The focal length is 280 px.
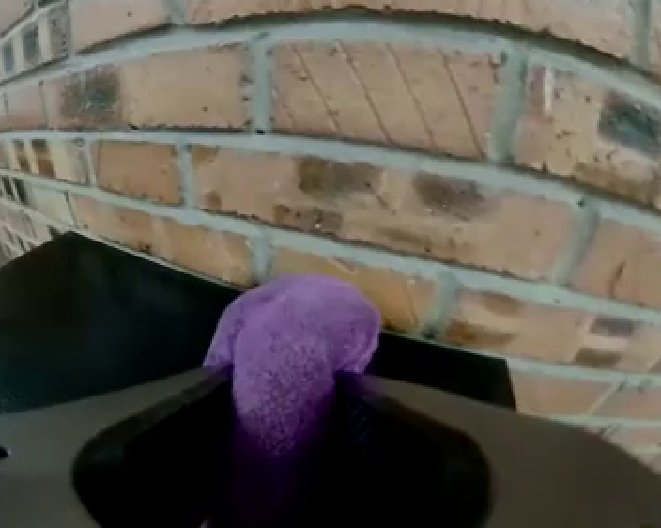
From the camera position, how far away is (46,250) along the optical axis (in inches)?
7.22

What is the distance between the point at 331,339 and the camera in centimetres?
10.3

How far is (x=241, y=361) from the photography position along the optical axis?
0.307 ft

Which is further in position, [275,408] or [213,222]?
[213,222]

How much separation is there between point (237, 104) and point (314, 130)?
0.158 ft

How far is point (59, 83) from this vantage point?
0.486 feet

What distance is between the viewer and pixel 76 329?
0.452 ft

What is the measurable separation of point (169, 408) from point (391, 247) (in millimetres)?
137

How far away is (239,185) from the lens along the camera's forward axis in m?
0.17

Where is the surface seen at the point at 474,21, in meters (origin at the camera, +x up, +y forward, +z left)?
(0.102, 0.094, -0.068)

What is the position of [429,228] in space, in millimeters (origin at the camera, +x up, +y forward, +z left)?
(19, 154, -54)

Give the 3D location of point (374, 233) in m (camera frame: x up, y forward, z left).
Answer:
(0.017, 0.164, -0.026)

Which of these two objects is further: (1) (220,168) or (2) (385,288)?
(2) (385,288)

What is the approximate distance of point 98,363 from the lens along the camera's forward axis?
0.13 meters

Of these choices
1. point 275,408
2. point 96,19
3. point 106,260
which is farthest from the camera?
point 106,260

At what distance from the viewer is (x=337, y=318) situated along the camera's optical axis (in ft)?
0.36

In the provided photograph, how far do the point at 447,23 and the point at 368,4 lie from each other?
0.120ft

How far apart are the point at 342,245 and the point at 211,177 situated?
0.10 m

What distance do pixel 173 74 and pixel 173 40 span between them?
0.84 inches

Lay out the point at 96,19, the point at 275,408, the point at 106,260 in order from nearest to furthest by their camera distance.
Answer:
1. the point at 275,408
2. the point at 96,19
3. the point at 106,260

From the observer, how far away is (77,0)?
10.5 centimetres

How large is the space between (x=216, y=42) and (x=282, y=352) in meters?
0.16

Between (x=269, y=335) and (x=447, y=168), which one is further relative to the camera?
(x=447, y=168)
